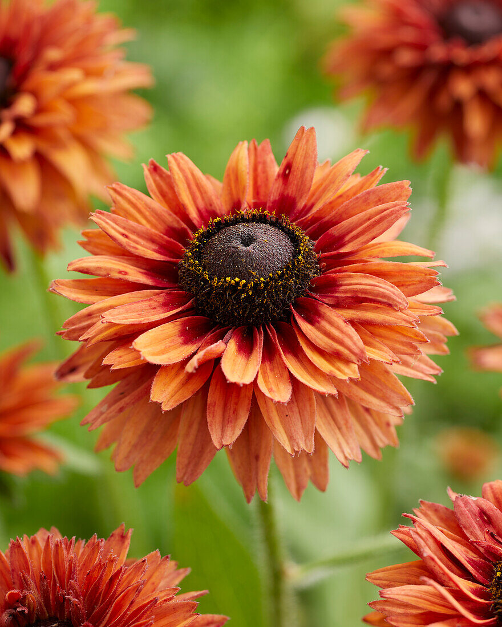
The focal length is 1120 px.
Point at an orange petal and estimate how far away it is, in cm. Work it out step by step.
Pixel: (227, 408)
Endpoints: (220, 366), (225, 446)
Apparent span = sqrt((225 - 220)^2 + (446 - 366)^2) = 80 px
True span ≈ 1.4 cm
Distance = focal length * true span / apparent span = 1120 * 1.4 / 80 = 19.6 cm
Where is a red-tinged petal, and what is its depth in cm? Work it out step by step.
Pixel: (123, 269)
Endpoints: (70, 262), (174, 280)
Apparent span = sqrt((174 - 70)^2 + (280 - 262)^2) = 106 px
True span ≈ 1.9 cm
Distance = focal length * true span / apparent span = 1120 * 1.9 / 106 = 20.1 cm
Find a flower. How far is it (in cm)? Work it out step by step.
Pixel: (252, 316)
Endpoints: (61, 366), (434, 275)
Apparent span = sqrt((434 - 61)^2 + (366 - 275)^2) = 384 px
True span ≈ 7.0 cm
Distance = focal length * true span / apparent span = 1120 * 7.0 / 384 = 20.4 cm
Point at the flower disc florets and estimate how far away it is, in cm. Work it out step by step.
Pixel: (249, 268)
Endpoints: (179, 281), (316, 255)
Apparent span = sqrt((316 - 179)^2 + (281 - 255)^2) = 139 px
True span ≈ 2.6 cm
Distance = focal length * true span / apparent span = 1120 * 2.6 / 139 = 20.9 cm
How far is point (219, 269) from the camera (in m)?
0.204
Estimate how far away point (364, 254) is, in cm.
20.7
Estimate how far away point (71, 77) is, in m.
0.278
